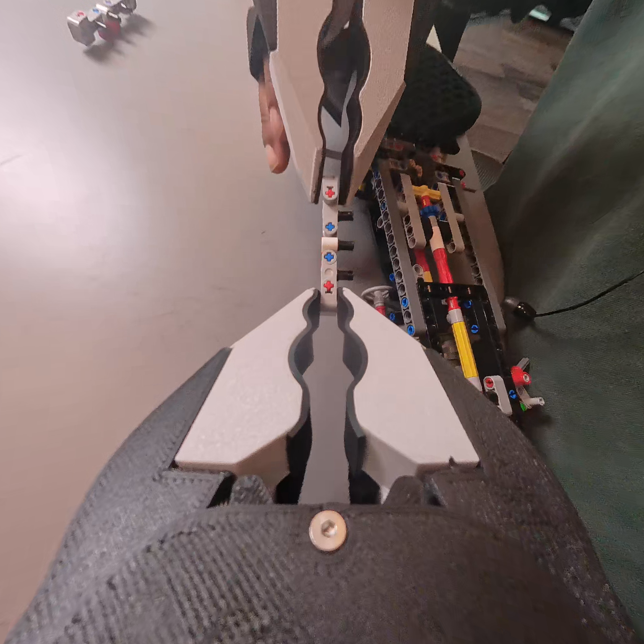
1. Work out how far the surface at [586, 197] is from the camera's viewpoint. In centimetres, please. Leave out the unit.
19.3
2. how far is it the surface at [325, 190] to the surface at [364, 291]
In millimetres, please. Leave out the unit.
77
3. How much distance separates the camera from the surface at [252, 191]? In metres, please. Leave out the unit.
0.236
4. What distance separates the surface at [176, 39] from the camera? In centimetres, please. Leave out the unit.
27.4
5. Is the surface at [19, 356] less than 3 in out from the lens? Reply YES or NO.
NO
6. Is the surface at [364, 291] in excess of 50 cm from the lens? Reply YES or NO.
NO
